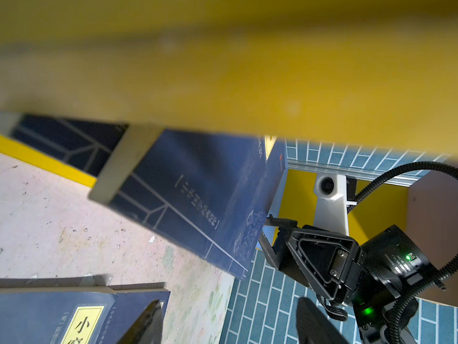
1. Which way should a virtual pan shift the view, right or left, so that the book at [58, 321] drifts toward the edge?
right
2. Counting pixel columns from the left edge, does the book come after the middle column?
no
